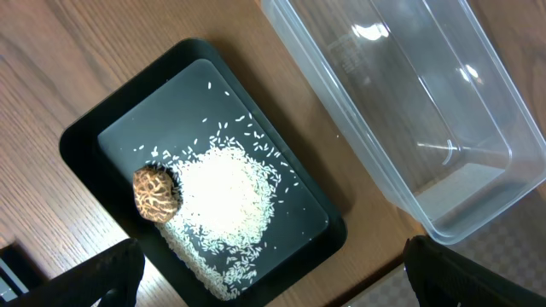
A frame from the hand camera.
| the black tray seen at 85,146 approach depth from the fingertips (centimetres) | 20.9 |
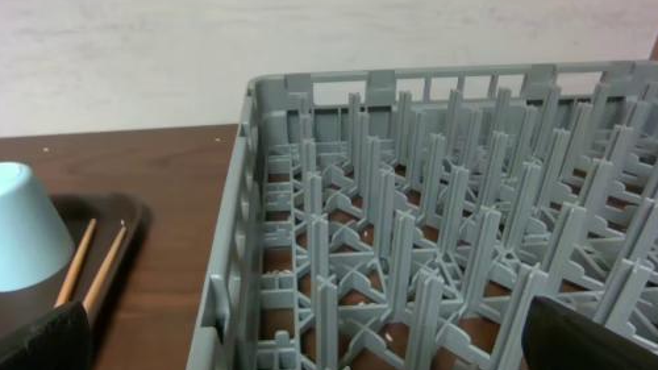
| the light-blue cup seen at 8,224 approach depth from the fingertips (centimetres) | 19.7 |
